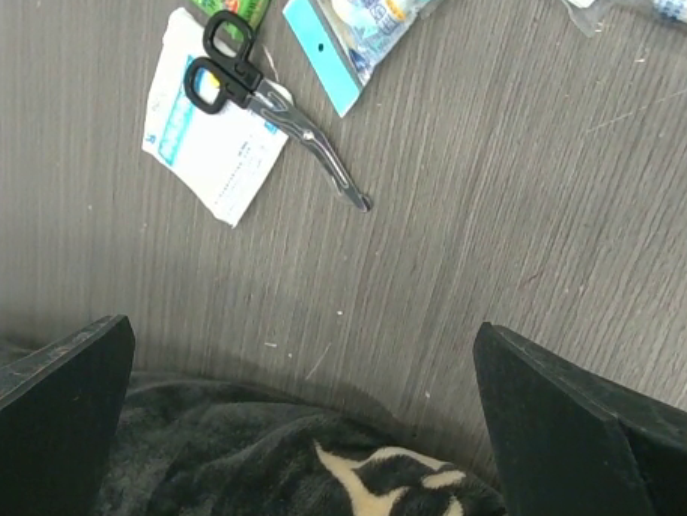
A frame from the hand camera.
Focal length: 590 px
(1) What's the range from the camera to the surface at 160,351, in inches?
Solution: 19.0 inches.
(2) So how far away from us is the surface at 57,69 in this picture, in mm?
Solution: 480 millimetres.
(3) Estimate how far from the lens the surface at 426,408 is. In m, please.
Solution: 0.353 metres.
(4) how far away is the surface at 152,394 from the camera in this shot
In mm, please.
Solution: 357 millimetres.
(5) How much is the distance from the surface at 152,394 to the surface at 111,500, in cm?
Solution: 8.9 centimetres.
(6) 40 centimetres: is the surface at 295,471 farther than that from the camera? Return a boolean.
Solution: False
